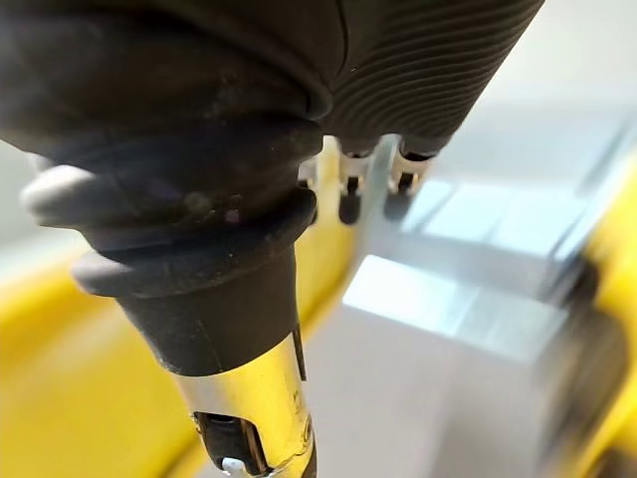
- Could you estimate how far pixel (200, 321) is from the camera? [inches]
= 2.6
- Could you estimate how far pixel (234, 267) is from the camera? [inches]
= 2.3
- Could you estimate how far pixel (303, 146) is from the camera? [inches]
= 2.3
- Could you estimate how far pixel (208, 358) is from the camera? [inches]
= 2.8
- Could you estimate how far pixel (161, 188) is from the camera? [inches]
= 1.9
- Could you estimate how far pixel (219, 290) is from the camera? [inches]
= 2.5
